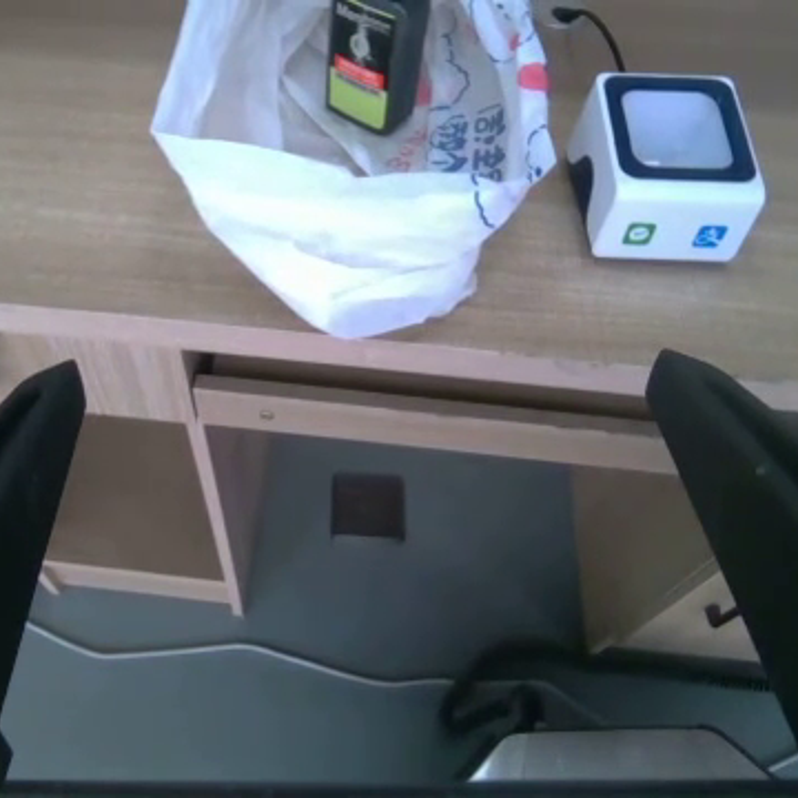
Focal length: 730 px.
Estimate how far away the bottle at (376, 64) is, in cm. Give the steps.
Actual span ≈ 6.5 cm
Endpoints: (330, 60), (420, 69)
Span in the image = √((420 − 330)² + (69 − 60)²) = 90 px
Depth = focal length × actual span / span in the image = 730 × 6.5 / 90 = 52.7 cm
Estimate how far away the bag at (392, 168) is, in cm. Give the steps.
Actual span ≈ 22.7 cm
Endpoints: (176, 168), (548, 168)
Span in the image = 548 − 176 = 372 px
Depth = focal length × actual span / span in the image = 730 × 22.7 / 372 = 44.5 cm
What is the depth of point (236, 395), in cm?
54.3
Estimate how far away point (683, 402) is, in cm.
11.8
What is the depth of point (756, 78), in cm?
60.5
